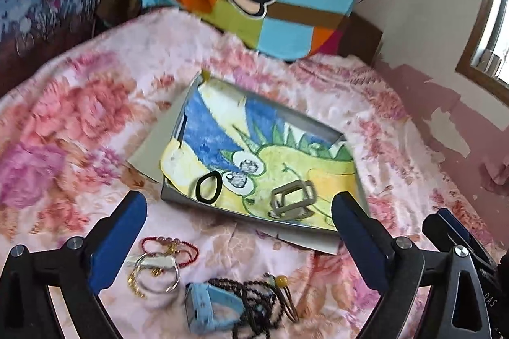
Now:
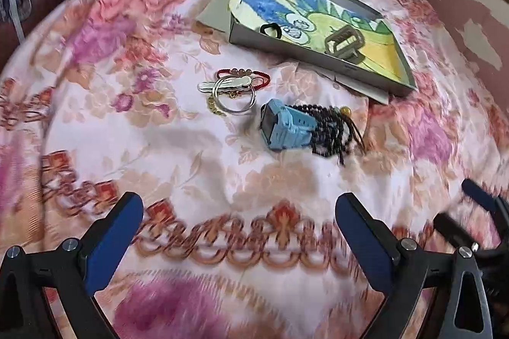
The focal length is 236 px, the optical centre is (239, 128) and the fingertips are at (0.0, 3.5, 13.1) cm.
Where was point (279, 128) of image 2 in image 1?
[198, 322]
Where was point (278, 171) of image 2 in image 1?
out of view
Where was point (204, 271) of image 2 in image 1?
out of view
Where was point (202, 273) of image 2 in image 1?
out of view
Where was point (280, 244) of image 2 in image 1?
out of view
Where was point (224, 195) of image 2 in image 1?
out of view
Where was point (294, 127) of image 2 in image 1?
[213, 322]
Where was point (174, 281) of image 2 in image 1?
out of view
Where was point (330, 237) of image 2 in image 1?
out of view
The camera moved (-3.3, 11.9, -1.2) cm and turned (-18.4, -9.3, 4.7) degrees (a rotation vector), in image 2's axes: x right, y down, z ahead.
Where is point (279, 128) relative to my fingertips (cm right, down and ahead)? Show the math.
In image 1: (198, 322)
Lens distortion: too large to triangulate
Depth ≈ 22.0 cm
Right of the camera = (x - centre x) × depth / focal length = (279 - 239) × 22.0 / 236 = 3.7 cm
Down from the camera = (y - centre y) × depth / focal length = (128 - 128) × 22.0 / 236 = 0.0 cm
Offset = (right, down, depth) - fingertips = (3.7, 0.0, 22.0) - (0.0, 3.5, 13.1) = (3.7, -3.5, 8.9) cm
Between the fingers? no
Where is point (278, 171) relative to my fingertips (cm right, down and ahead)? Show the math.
In image 1: out of view, so can't triangulate
Depth ≈ 20.3 cm
Right of the camera = (x - centre x) × depth / focal length = (278 - 239) × 20.3 / 236 = 3.4 cm
Down from the camera = (y - centre y) × depth / focal length = (171 - 128) × 20.3 / 236 = 3.7 cm
Offset = (right, down, depth) - fingertips = (3.4, 3.7, 20.3) - (0.0, 3.5, 13.1) = (3.4, 0.2, 7.2) cm
Between the fingers? no
